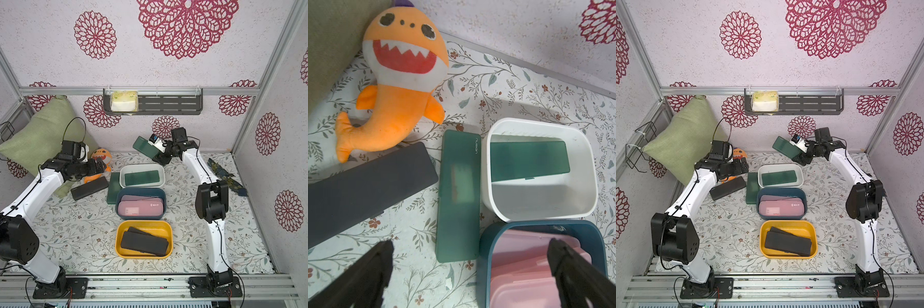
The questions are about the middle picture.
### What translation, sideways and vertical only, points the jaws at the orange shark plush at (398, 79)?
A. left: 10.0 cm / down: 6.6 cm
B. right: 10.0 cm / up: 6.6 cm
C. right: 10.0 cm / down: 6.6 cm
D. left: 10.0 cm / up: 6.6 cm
D. left: 10.0 cm / up: 6.6 cm

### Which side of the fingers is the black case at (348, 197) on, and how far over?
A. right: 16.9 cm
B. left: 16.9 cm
B. left: 16.9 cm

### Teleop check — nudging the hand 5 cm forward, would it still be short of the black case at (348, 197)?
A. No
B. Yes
B. Yes

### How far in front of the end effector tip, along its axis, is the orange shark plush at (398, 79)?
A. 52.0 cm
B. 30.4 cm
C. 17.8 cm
C. 17.8 cm

